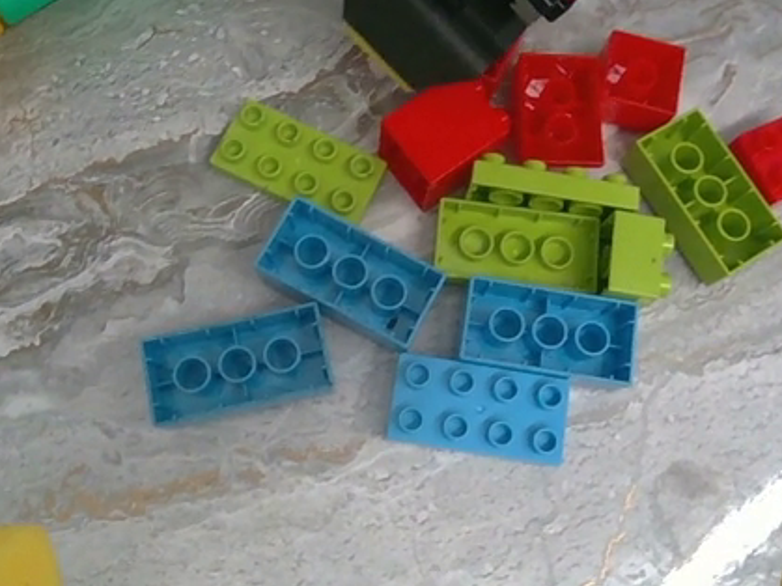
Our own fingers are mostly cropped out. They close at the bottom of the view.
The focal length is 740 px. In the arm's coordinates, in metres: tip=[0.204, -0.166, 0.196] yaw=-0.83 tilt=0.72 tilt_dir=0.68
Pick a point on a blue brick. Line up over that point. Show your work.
Blue brick: pixel (467, 407)
Spot straight below the gripper: (391, 519)
Error right in the image: about 0.027 m
Error up in the image: about 0.039 m
Image right, in the arm's axes = (cos(yaw), sin(yaw)) = (cos(-0.83), sin(-0.83)) = (0.675, -0.738)
Image up, in the arm's axes = (-sin(yaw), cos(yaw)) = (0.738, 0.675)
Move = error right * image right + error up * image up = 0.027 * (0.675, -0.738) + 0.039 * (0.738, 0.675) = (0.047, 0.006) m
New position = tip + move = (0.204, -0.166) + (0.047, 0.006) = (0.251, -0.160) m
Distance to move = sqrt(0.047^2 + 0.006^2) = 0.047 m
Lined up to begin with (within 0.02 m)? 0.047 >= 0.02, so no
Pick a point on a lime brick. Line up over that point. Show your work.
Lime brick: pixel (269, 150)
Spot straight below the gripper: (391, 519)
Error right in the image: about -0.049 m
Error up in the image: about 0.141 m
Image right, in the arm's axes = (cos(yaw), sin(yaw)) = (cos(-0.83), sin(-0.83)) = (0.675, -0.738)
Image up, in the arm's axes = (-sin(yaw), cos(yaw)) = (0.738, 0.675)
Move = error right * image right + error up * image up = -0.049 * (0.675, -0.738) + 0.141 * (0.738, 0.675) = (0.071, 0.131) m
New position = tip + move = (0.204, -0.166) + (0.071, 0.131) = (0.275, -0.035) m
Distance to move = sqrt(0.071^2 + 0.131^2) = 0.149 m
Lined up to begin with (within 0.02 m)? 0.149 >= 0.02, so no
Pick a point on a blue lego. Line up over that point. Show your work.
Blue lego: pixel (260, 361)
Spot straight below the gripper: (391, 519)
Error right in the image: about -0.048 m
Error up in the image: about 0.056 m
Image right, in the arm's axes = (cos(yaw), sin(yaw)) = (cos(-0.83), sin(-0.83)) = (0.675, -0.738)
Image up, in the arm's axes = (-sin(yaw), cos(yaw)) = (0.738, 0.675)
Move = error right * image right + error up * image up = -0.048 * (0.675, -0.738) + 0.056 * (0.738, 0.675) = (0.009, 0.073) m
New position = tip + move = (0.204, -0.166) + (0.009, 0.073) = (0.213, -0.093) m
Distance to move = sqrt(0.009^2 + 0.073^2) = 0.074 m
Lined up to begin with (within 0.02 m)? 0.074 >= 0.02, so no
